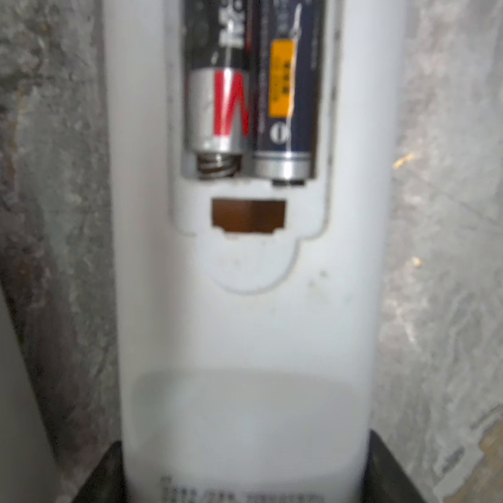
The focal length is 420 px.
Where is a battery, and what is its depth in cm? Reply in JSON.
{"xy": [213, 94], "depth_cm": 6.3}
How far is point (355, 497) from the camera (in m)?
0.078
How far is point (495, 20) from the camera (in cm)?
7.7
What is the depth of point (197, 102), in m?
0.064
